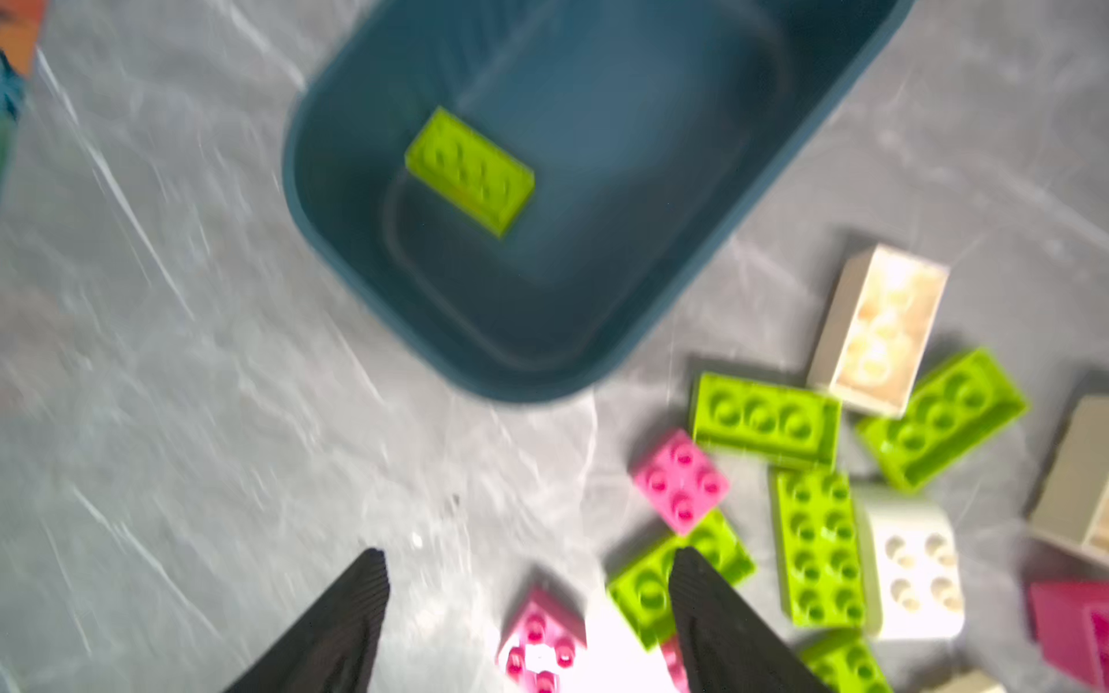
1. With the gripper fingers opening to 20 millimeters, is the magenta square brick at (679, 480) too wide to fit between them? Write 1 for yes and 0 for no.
1
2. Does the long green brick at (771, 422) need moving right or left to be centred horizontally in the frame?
left
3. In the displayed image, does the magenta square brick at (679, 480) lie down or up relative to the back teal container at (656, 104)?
down
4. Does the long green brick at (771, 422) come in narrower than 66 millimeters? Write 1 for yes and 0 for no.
1
